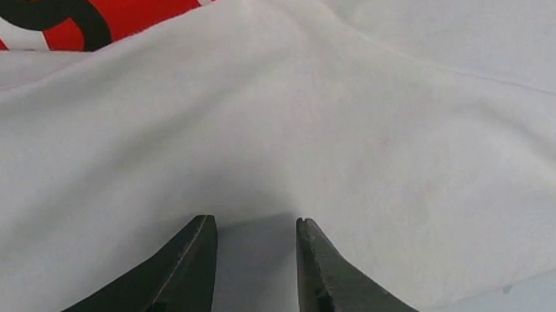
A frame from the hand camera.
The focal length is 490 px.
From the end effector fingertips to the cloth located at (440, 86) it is 7.6 centimeters.
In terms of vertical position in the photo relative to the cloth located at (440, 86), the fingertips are further down.
